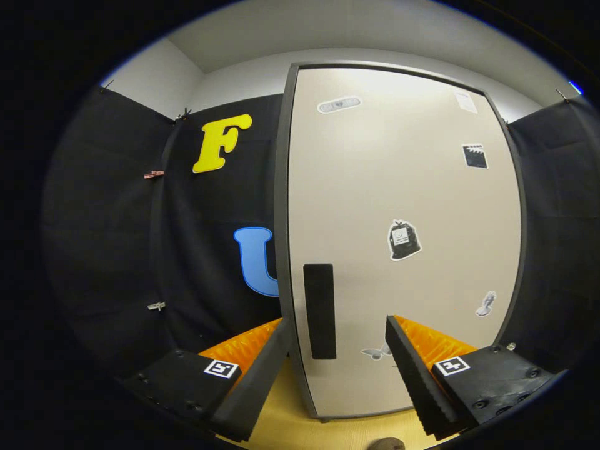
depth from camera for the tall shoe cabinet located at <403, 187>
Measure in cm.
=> 19.9cm, roughly.
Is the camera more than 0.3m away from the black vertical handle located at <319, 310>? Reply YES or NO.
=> NO
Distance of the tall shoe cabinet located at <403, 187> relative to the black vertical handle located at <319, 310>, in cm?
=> About 18.1cm, straight-line.
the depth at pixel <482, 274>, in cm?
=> Close to 17.8cm.
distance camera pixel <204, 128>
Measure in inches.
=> 32.8in.
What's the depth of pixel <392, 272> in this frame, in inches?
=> Roughly 7.8in.
